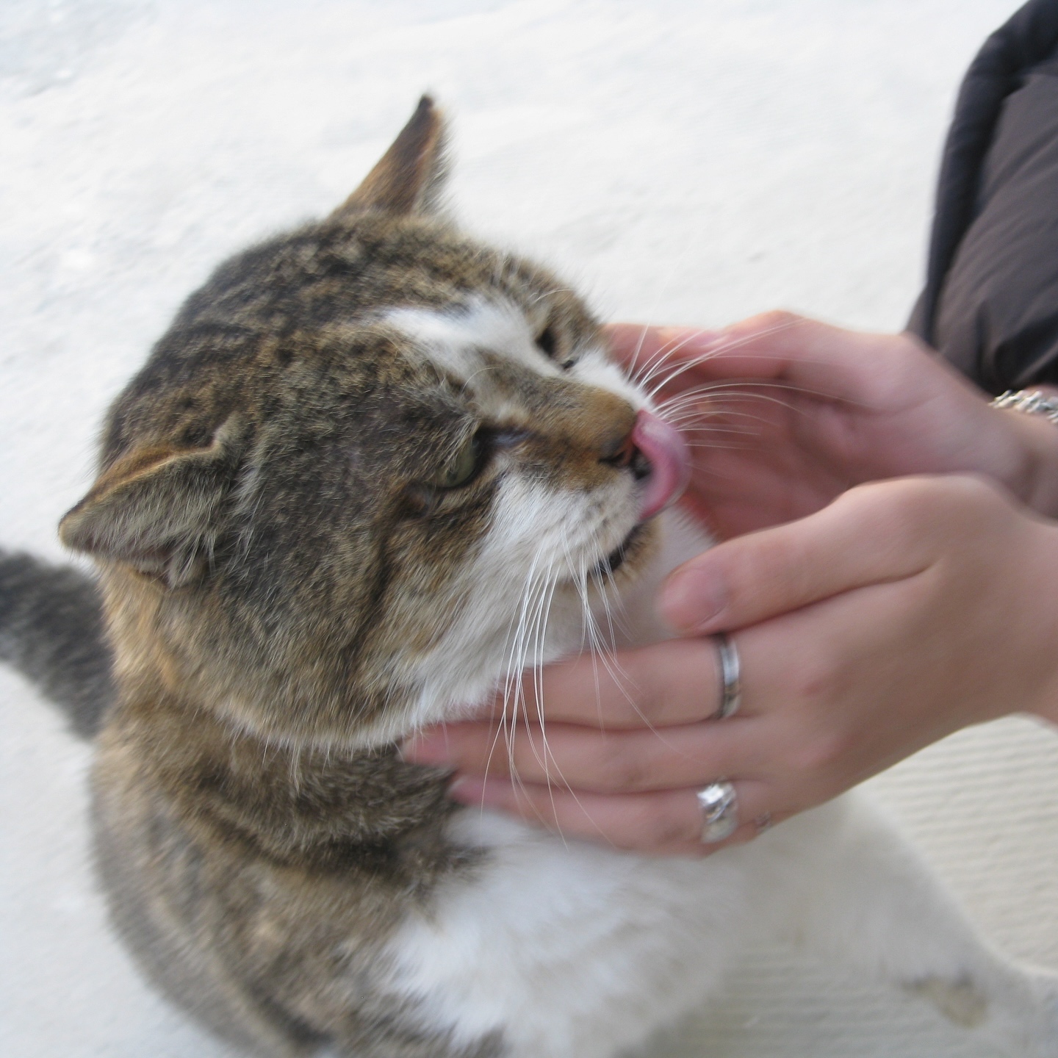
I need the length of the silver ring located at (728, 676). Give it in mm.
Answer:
My estimate is 18 mm.
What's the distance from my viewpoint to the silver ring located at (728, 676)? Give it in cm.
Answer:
It's 32.0 cm away.
